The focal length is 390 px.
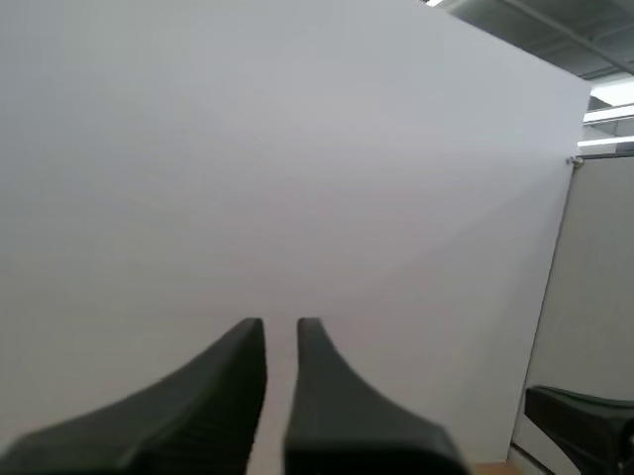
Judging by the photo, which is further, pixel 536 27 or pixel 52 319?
pixel 536 27

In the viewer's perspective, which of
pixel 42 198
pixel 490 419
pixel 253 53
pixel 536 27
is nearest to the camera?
pixel 42 198

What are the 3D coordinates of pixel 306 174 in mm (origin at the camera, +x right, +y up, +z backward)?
(-25, 90, -558)

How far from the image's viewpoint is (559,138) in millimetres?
723

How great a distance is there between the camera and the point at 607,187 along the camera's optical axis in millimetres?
689

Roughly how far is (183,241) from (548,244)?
0.669m

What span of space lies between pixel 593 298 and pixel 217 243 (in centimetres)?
65.7

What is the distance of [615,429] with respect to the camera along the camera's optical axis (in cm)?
20.3

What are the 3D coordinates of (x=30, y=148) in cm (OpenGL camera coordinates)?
(-33.5, 10.0, -43.4)

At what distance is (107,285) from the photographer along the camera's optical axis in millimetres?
487

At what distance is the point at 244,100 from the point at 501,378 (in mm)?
692

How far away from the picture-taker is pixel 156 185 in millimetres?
489

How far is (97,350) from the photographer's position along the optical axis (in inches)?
19.50

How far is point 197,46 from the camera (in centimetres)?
48.1

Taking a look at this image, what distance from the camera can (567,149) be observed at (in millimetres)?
734

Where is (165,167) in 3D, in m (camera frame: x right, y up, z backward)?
(-0.202, 0.088, -0.490)

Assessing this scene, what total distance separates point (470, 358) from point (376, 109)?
0.484m

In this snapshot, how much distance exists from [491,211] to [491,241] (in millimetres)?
56

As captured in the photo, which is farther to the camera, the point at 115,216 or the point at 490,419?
the point at 490,419

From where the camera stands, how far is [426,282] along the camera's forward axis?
0.661m

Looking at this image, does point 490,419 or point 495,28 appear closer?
point 490,419

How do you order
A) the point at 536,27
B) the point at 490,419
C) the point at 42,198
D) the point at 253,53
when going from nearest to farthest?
the point at 42,198
the point at 253,53
the point at 490,419
the point at 536,27

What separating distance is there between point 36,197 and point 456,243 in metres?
0.613
